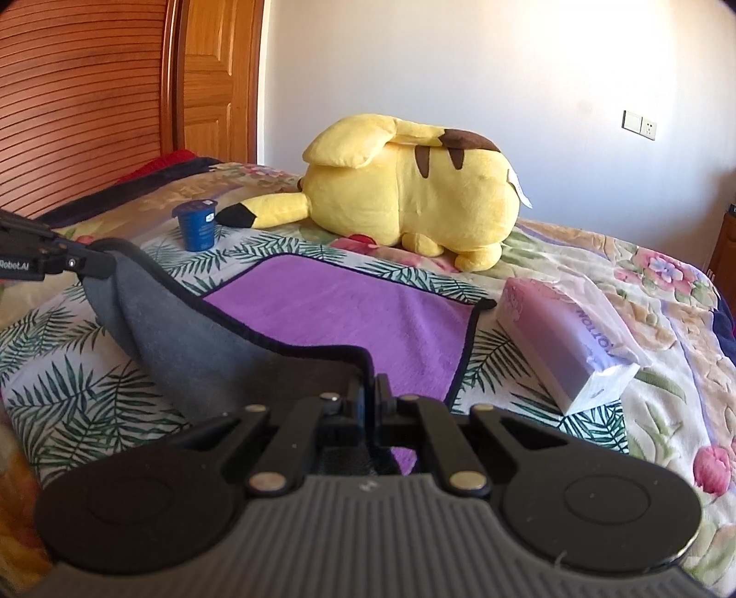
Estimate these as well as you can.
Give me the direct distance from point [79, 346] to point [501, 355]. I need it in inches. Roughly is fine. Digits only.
17
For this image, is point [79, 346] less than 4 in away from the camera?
Nope
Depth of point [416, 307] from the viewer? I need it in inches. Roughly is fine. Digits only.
14
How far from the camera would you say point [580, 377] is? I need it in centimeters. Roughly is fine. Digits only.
23
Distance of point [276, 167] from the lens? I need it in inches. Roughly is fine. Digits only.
69
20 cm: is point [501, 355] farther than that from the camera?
Yep
